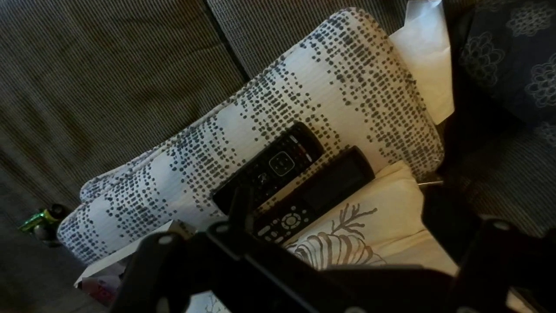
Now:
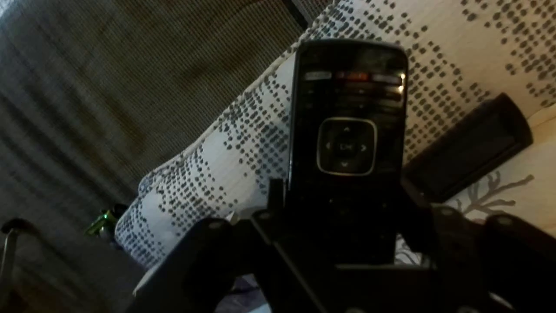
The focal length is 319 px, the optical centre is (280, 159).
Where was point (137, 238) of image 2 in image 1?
[81, 237]
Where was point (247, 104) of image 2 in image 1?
[191, 137]
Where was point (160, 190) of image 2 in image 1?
[108, 197]
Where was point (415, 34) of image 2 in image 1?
[313, 108]
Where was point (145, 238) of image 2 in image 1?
[90, 237]
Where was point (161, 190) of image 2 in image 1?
[110, 197]
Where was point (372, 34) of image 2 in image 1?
[286, 103]
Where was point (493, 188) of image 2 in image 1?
[354, 214]
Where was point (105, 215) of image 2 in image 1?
[42, 214]
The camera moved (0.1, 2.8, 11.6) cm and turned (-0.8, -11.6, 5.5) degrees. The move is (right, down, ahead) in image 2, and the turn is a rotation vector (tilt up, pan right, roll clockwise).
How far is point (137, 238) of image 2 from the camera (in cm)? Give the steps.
Same point in image 1: (81, 237)
Lens distortion: small
Without the rotation = (81, 237) rotated by (0.8, 11.6, -5.5) degrees = (169, 239)
Shift in x = 169 - 137 = 32 px
Pixels from centre = 169 - 280 = -111 px
Depth = (focal length × move right - pixels from centre × move ahead) / shift = (319 × 0.1 - (-111) × 11.6) / 32 = (31.9 - (-1287.6)) / 32 = 1319.5 / 32 = 41.2 cm
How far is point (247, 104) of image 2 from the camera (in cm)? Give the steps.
Same point in image 1: (191, 137)
Lens distortion: small
Without the rotation = (191, 137) rotated by (0.8, 11.6, -5.5) degrees = (256, 139)
Shift in y = 139 - 104 = 35 px
Pixels from centre = 139 - 159 = -20 px
Depth = (focal length × move down - pixels from centre × move ahead) / shift = (319 × 2.8 - (-20) × 11.6) / 35 = (893.2 - (-232)) / 35 = 1125.2 / 35 = 32.1 cm
